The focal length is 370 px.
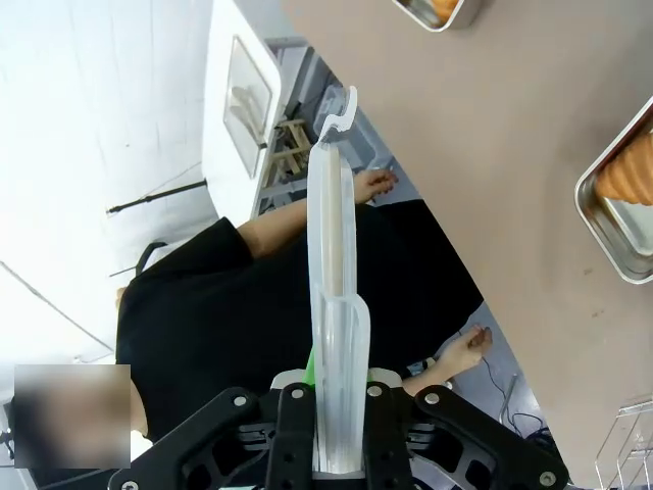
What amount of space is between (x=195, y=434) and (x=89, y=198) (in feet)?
9.473

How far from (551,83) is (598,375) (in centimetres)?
37.9

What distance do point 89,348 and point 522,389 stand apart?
5487 millimetres

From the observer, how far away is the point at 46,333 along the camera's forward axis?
3574 mm

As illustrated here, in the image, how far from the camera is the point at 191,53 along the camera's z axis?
1.857 meters

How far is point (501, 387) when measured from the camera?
1760 mm

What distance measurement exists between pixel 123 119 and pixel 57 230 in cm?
116.2

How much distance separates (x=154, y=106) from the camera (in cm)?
204.8

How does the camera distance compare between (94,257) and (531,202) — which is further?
(94,257)

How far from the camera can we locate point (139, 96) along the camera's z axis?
1907mm

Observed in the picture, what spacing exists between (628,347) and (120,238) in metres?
3.499

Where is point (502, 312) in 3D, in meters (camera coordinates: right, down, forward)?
(0.270, 0.100, 0.515)

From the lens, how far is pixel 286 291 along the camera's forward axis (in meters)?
0.611

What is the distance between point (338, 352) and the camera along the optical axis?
0.312 ft

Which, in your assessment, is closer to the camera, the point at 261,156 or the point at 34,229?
the point at 261,156

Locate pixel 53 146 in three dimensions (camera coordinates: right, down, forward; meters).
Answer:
(-1.677, -0.622, 1.785)

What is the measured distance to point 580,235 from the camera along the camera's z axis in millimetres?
368

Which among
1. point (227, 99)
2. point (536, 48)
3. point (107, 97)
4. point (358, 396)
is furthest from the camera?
point (107, 97)

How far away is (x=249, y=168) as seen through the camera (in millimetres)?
1283

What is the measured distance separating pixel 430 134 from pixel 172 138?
231.3cm

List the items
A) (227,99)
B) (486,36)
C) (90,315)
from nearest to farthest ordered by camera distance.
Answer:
(486,36) → (227,99) → (90,315)

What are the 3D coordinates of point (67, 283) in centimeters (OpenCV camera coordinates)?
(-255.6, 35.6, 304.0)

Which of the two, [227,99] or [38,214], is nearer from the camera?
[227,99]
